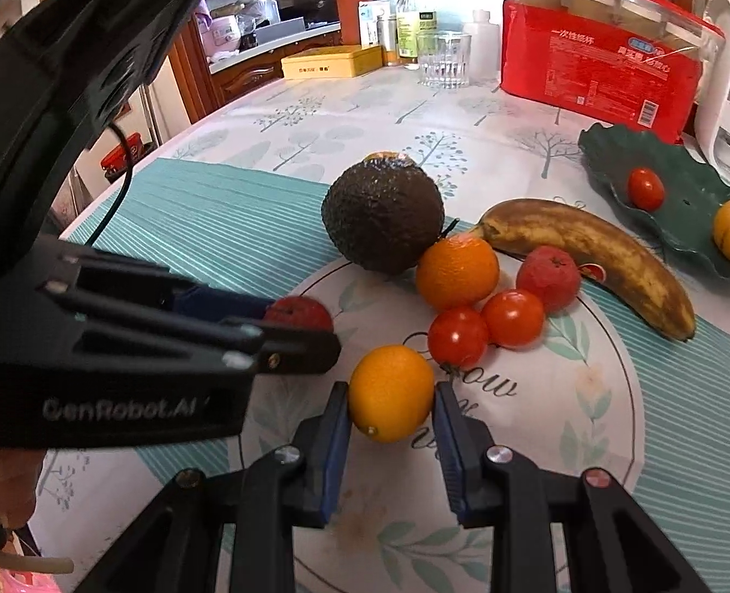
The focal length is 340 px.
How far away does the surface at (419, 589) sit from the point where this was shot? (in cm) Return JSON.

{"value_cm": 9}

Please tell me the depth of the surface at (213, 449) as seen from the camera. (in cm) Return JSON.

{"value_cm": 14}

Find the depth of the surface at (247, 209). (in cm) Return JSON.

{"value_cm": 25}

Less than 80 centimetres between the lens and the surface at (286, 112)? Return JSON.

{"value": true}

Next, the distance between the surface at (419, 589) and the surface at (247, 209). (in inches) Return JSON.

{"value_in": 11}

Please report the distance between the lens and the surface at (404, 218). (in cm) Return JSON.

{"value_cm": 15}

